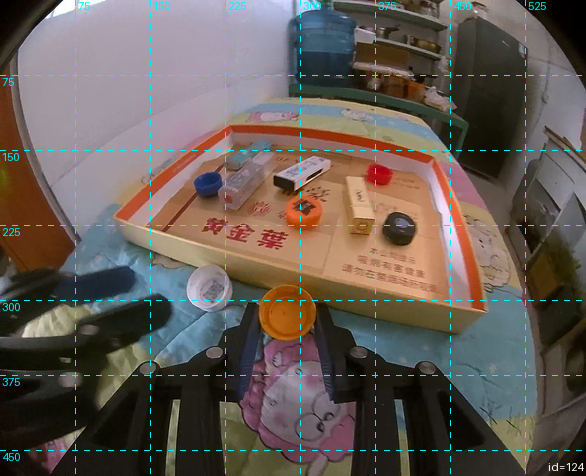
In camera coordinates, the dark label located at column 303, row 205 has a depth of 186 mm.
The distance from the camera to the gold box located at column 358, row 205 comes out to 178 mm.
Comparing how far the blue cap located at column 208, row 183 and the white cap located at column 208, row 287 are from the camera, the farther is the blue cap.
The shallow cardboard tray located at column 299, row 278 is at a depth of 126 mm.
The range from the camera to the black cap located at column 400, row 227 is 171 mm.
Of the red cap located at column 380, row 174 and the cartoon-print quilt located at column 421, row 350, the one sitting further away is the red cap.
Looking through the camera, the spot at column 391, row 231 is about 172 mm away.
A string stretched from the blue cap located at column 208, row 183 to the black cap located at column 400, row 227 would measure 194 mm.
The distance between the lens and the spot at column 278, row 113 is 452 mm.
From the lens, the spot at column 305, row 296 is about 118 mm away.
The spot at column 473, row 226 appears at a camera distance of 197 mm.
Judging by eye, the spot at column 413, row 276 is 154 mm from the camera.
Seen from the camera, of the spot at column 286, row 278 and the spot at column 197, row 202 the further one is the spot at column 197, row 202.
